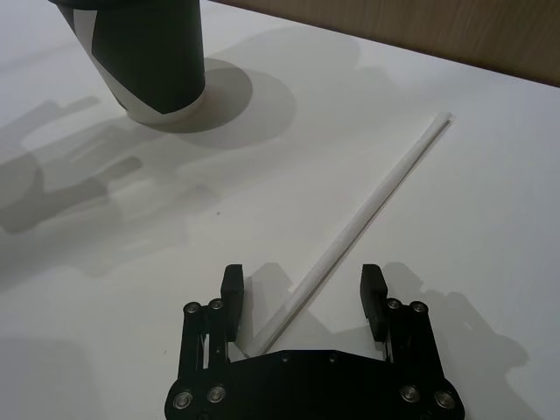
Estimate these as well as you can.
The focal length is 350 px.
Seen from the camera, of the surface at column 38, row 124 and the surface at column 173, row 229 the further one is the surface at column 38, row 124.
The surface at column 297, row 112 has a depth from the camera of 26 cm.
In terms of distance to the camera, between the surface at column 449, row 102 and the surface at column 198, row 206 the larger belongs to the surface at column 449, row 102.
